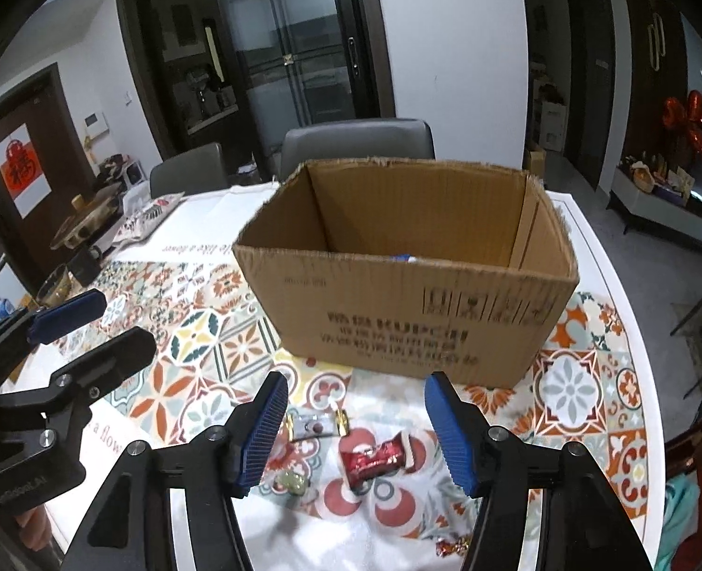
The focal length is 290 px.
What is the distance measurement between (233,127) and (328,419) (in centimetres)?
263.9

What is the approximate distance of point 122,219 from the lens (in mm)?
636

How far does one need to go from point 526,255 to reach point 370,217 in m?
0.167

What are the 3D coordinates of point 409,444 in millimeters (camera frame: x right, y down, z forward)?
(47, 129, 206)

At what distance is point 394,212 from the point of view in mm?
294

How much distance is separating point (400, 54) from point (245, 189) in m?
0.879

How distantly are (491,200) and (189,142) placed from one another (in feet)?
7.029

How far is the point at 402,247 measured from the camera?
326mm

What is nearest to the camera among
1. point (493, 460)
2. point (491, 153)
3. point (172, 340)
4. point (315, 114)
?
point (493, 460)

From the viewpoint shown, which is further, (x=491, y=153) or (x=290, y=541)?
(x=491, y=153)

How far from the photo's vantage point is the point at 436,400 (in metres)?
0.097

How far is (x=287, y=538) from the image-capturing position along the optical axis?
166mm

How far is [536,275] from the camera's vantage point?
0.130 m

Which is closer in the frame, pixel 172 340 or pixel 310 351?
pixel 310 351

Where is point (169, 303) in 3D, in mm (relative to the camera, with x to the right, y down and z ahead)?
(-295, 26, 402)

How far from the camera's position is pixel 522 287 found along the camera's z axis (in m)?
0.136

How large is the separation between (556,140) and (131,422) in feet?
12.469

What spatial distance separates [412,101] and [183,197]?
0.978m

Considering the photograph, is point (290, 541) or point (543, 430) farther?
point (543, 430)

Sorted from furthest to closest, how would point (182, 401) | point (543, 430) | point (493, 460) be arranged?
point (182, 401) → point (543, 430) → point (493, 460)

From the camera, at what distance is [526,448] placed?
6.3 centimetres

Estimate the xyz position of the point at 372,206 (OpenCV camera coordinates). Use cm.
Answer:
(2.2, -8.4, 29.7)

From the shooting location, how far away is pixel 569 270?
135 mm
